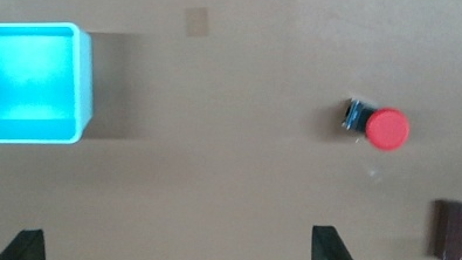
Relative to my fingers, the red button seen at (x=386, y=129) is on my right.
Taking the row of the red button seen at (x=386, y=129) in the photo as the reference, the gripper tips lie below it.
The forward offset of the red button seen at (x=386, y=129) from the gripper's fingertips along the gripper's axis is 0.25m.
